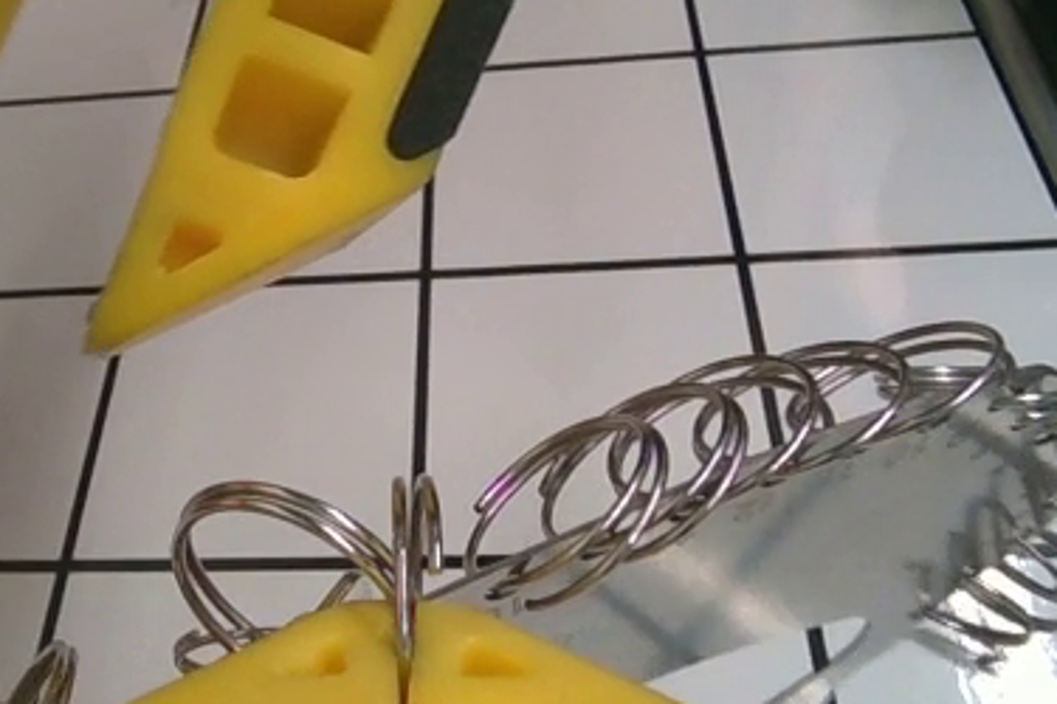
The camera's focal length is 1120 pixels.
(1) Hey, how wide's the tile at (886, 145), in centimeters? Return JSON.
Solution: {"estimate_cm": 9.5}
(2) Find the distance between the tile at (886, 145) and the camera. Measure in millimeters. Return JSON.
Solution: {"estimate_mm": 374}
